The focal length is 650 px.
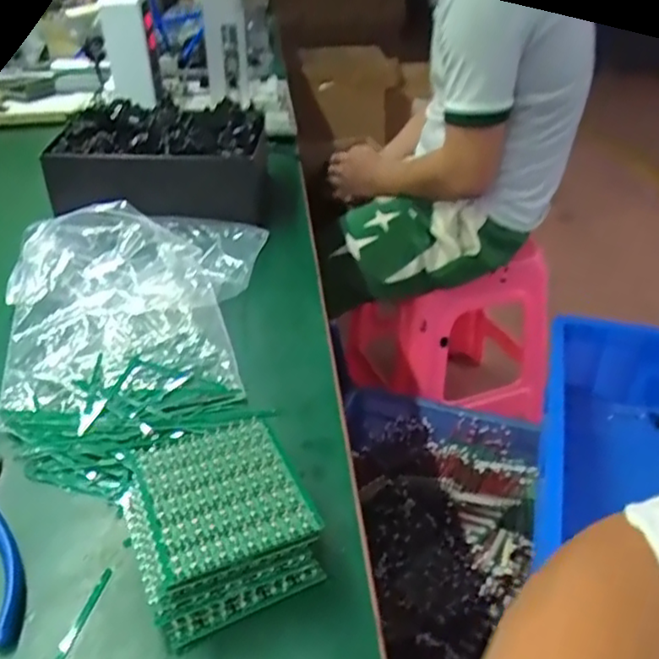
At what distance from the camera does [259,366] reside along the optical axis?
0.530 m

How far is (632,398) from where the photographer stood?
108.3 centimetres

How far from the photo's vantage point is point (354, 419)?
1.121 metres

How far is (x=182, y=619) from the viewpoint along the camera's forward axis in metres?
0.341

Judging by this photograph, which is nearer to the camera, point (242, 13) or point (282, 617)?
point (282, 617)

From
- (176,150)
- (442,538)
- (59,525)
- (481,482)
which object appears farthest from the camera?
(481,482)

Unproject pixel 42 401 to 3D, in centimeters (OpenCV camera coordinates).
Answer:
(-21.7, 5.5, 49.6)

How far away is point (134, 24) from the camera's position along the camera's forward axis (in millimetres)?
934

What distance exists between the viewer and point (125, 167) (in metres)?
0.763

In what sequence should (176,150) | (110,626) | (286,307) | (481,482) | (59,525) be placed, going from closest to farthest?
1. (110,626)
2. (59,525)
3. (286,307)
4. (176,150)
5. (481,482)

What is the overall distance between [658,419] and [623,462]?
0.353 feet

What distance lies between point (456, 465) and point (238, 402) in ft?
1.940

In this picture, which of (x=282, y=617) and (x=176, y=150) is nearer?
(x=282, y=617)

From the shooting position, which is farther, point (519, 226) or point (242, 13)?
point (519, 226)

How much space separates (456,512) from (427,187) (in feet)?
1.987

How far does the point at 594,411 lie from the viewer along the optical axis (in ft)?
3.664

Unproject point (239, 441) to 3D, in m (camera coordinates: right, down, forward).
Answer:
(-0.054, 0.067, 0.393)

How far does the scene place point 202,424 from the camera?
0.476 m

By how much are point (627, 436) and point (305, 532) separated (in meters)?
0.947

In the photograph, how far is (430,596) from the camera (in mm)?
823

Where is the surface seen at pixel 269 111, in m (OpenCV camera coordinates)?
(-0.102, -0.366, 1.100)

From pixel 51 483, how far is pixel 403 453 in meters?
0.681

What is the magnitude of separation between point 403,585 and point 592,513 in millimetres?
522
